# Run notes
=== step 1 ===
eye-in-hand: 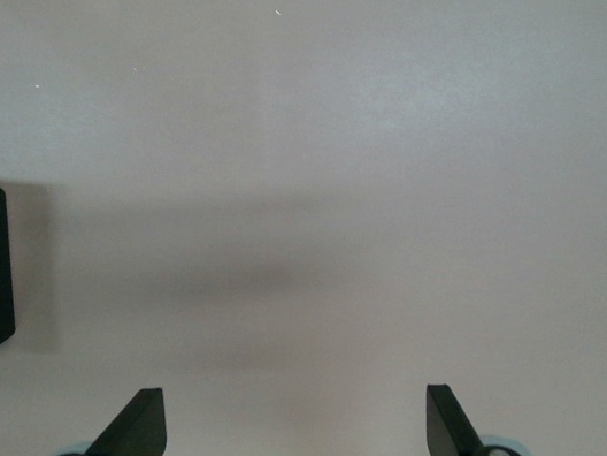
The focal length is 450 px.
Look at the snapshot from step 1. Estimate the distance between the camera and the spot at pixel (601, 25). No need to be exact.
53 cm from the camera.
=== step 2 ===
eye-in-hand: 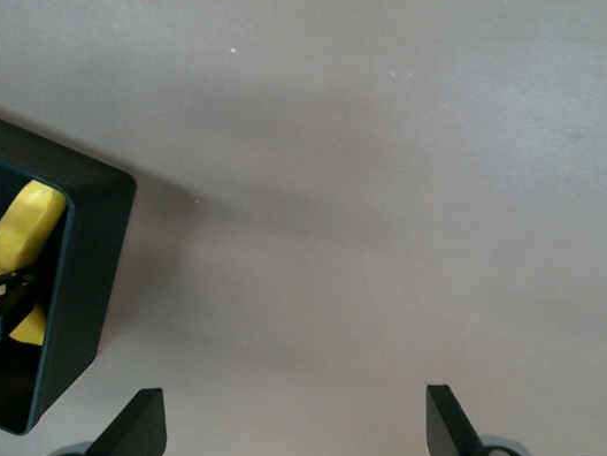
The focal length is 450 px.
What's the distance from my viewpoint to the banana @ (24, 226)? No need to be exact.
40 cm.
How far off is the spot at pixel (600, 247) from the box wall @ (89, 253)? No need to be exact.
It comes to 43 cm.
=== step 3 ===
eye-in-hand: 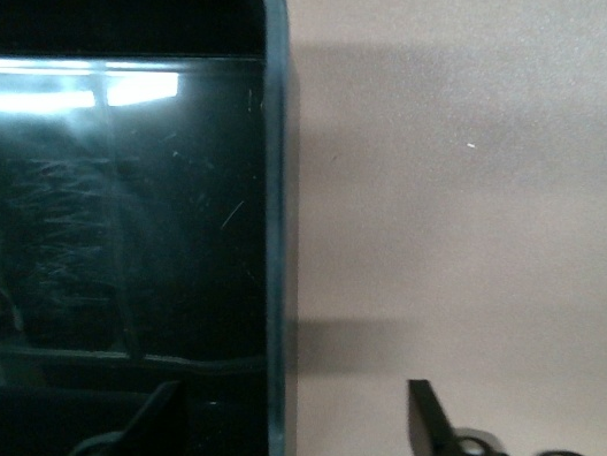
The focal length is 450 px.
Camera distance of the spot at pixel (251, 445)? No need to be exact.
Approximately 22 cm.
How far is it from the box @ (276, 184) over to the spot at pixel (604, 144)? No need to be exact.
About 15 cm apart.
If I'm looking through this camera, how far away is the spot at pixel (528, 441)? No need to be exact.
It's about 21 cm away.
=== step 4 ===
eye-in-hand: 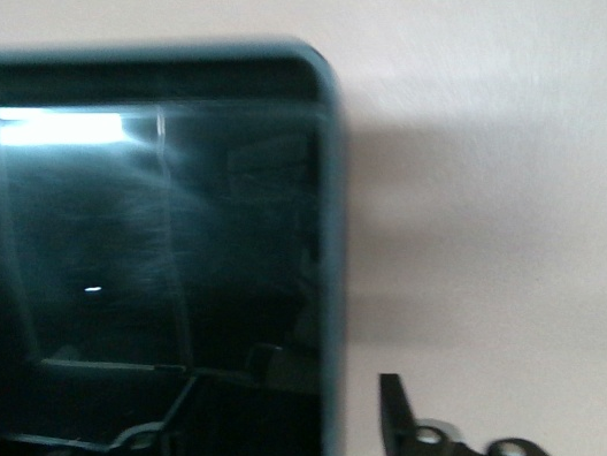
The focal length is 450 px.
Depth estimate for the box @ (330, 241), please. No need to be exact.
Depth: 23 cm.
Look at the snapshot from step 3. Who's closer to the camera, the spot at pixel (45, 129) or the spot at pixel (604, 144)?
The spot at pixel (604, 144), it seems.
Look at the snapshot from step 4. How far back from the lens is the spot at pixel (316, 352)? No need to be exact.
24 cm or so.
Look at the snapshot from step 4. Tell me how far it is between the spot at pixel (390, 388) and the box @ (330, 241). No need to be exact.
It's about 10 cm.
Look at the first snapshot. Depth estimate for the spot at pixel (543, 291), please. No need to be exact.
About 60 cm.
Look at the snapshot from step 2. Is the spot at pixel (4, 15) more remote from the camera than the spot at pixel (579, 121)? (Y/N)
Y
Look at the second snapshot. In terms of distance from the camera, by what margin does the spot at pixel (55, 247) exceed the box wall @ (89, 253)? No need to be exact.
That's about 7 cm.
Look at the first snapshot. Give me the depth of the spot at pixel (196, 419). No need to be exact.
It's roughly 69 cm from the lens.
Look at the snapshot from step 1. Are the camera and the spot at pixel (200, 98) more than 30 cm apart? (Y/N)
Y
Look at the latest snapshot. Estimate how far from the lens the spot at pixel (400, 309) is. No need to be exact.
Roughly 24 cm from the viewpoint.
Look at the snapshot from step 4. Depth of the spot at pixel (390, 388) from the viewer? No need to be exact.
Maybe 14 cm.
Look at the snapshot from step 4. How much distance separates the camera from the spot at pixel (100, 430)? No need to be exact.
Close to 24 cm.
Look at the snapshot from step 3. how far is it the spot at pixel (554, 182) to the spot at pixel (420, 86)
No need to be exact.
It comes to 7 cm.
